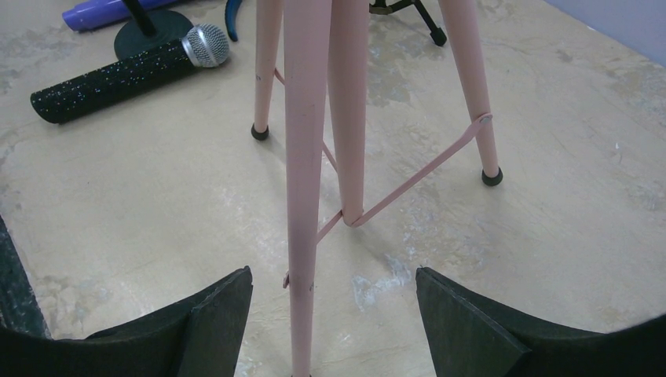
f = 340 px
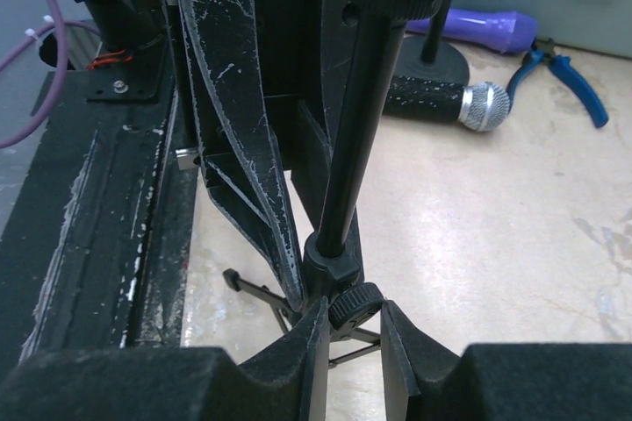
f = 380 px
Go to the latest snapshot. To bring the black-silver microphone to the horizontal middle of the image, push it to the left.
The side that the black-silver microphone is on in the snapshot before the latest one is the left.
